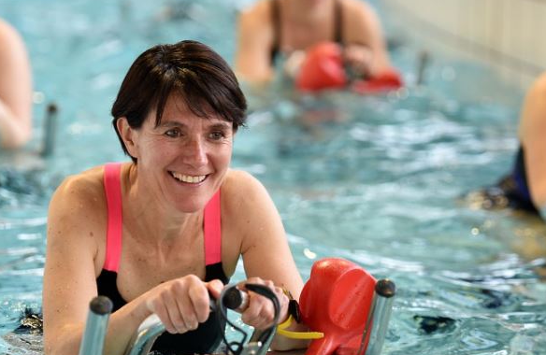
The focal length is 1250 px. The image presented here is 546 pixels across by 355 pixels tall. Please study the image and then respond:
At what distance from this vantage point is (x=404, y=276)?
12.9 ft

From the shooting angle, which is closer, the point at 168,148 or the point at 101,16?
the point at 168,148

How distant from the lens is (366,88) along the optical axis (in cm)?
625

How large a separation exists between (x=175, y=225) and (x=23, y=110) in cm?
243

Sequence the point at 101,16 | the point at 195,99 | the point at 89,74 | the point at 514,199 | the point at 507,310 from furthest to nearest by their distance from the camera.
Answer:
1. the point at 101,16
2. the point at 89,74
3. the point at 514,199
4. the point at 507,310
5. the point at 195,99

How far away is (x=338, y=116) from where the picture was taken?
6.08 m

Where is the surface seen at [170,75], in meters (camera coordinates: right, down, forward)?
(-0.21, -0.21, 2.54)

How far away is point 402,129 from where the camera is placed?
607 cm

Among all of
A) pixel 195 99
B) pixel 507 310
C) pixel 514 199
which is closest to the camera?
pixel 195 99

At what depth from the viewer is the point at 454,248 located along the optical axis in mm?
4277

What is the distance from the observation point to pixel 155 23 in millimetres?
8376

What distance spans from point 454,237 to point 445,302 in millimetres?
730

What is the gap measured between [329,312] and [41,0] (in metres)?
7.44

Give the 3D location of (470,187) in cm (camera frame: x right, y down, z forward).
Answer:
(81, 4, 513)

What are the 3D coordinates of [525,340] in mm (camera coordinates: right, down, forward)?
(680, 439, 3373)

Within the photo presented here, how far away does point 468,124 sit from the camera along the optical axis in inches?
246

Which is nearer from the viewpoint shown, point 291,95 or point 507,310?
point 507,310

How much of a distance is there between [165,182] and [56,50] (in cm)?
540

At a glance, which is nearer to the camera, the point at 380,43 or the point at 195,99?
the point at 195,99

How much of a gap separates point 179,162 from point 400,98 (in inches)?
157

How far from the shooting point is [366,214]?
468 centimetres

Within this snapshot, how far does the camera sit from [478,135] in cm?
602

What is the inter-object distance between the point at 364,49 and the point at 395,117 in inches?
15.1
